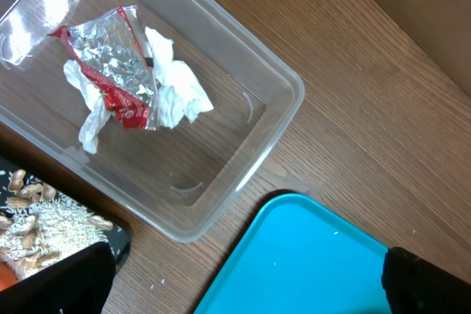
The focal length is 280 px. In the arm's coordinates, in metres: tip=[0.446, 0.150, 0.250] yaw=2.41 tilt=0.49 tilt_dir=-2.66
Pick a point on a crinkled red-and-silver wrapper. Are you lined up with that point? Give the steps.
Crinkled red-and-silver wrapper: pixel (105, 42)
Spot straight below the gripper: (210, 185)
Error right in the picture ≈ -0.104 m
Error up in the picture ≈ 0.144 m
Picture right, in the arm's axes = (cos(yaw), sin(yaw)) = (cos(2.41), sin(2.41)) = (-0.744, 0.668)
Picture up, in the arm's axes = (-sin(yaw), cos(yaw)) = (-0.668, -0.744)
Move = error right × picture right + error up × picture up = -0.104 × (-0.744, 0.668) + 0.144 × (-0.668, -0.744) = (-0.019, -0.177) m
Goal = tip + move = (0.446, 0.150) + (-0.019, -0.177) = (0.427, -0.027) m
Distance to move = √((-0.019)² + (-0.177)²) = 0.178 m
Lined up (within 0.02 m)? 0.178 ≥ 0.02, so no
